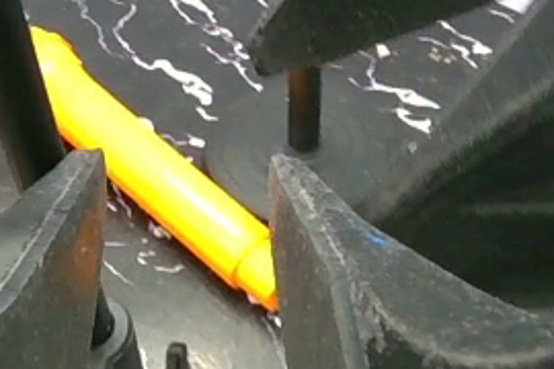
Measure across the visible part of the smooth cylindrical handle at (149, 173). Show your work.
Real span: about 3.3 cm
Edge pixels: (129, 196), (173, 148)
Apparent span = sqrt((173 - 129)^2 + (196 - 148)^2) = 65 px
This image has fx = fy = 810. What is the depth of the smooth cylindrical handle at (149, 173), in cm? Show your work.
Distance from the camera = focal length * real span / apparent span = 810 * 3.3 / 65 = 41.1 cm
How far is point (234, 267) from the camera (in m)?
0.366
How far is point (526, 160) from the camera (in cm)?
12.2
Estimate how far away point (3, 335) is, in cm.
7.0
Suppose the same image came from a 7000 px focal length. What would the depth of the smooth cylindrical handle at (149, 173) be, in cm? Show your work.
Distance from the camera = focal length * real span / apparent span = 7000 * 3.3 / 65 = 355.4 cm
